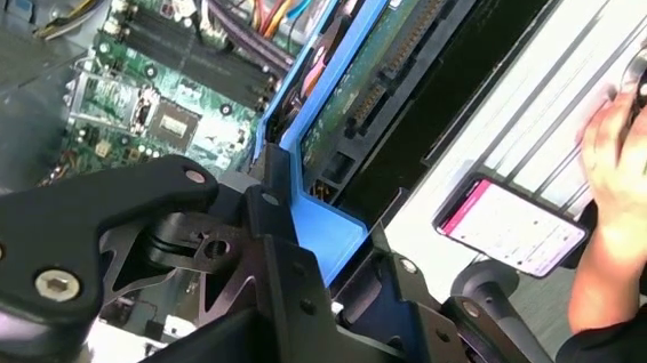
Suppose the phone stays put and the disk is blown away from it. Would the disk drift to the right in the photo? No.
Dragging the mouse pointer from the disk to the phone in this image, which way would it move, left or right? Right.
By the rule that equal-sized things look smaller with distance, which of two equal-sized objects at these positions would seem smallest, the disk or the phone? The phone.
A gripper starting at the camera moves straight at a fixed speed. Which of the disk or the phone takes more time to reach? The phone.
